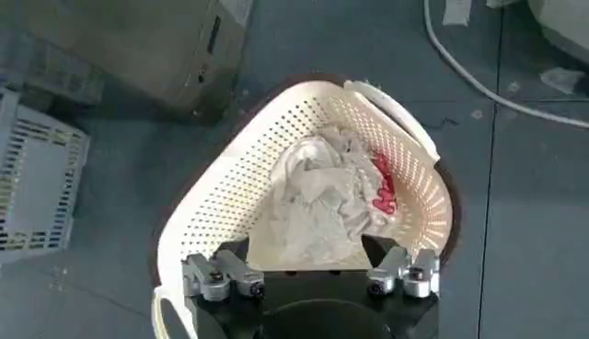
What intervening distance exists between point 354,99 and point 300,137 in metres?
0.148

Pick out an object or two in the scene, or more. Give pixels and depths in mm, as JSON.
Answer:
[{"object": "basket", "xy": [229, 185], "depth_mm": 471}, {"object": "grey slatted crate", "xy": [36, 174], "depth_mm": 767}]

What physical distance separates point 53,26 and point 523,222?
2.199ft

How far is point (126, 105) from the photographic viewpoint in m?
0.856

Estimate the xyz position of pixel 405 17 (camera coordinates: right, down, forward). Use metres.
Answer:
(0.198, -0.281, 0.543)

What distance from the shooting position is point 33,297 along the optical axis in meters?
0.871

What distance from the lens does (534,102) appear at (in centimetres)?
43.3

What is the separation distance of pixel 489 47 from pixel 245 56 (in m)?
0.472

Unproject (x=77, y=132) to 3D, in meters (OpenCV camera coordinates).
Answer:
(-0.627, -0.119, 0.869)

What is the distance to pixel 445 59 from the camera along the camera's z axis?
49.8 cm

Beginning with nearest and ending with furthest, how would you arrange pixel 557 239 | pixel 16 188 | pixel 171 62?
pixel 557 239
pixel 171 62
pixel 16 188

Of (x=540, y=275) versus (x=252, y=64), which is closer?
(x=540, y=275)

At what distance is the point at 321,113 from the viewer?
0.458m

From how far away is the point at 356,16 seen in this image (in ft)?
1.922

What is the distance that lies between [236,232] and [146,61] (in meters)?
0.320

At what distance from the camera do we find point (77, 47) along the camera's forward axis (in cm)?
41.0

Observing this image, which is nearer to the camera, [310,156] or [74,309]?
[310,156]

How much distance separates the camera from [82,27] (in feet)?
1.343
